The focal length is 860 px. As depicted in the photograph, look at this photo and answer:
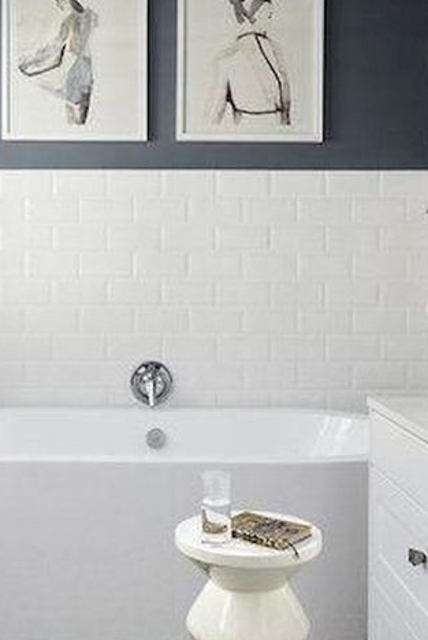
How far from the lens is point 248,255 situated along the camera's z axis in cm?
365

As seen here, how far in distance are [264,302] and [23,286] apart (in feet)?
3.34

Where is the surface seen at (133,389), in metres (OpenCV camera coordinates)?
(-0.34, 0.29, 3.62)

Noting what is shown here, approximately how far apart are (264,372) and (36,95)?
1.51m

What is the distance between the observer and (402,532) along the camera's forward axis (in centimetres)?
223

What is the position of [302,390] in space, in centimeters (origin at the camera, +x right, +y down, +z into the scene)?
(37, 30, 369)

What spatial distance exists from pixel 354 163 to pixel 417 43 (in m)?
0.57

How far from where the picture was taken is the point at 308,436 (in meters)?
3.58

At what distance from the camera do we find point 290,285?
12.0ft

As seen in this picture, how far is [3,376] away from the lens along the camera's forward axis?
3.60 metres

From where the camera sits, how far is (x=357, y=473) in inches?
111

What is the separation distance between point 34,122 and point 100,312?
841mm

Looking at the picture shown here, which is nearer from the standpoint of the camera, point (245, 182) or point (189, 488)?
point (189, 488)

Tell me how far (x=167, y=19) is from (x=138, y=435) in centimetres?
174

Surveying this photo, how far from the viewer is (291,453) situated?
3571 mm

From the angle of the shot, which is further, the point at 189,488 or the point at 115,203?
the point at 115,203

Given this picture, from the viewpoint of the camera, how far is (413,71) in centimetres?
364

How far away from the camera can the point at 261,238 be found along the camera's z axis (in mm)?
3651

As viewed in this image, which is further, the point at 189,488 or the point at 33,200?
the point at 33,200

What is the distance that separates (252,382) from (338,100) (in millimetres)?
1242

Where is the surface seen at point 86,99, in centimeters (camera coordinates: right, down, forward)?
(-53, -92, 353)
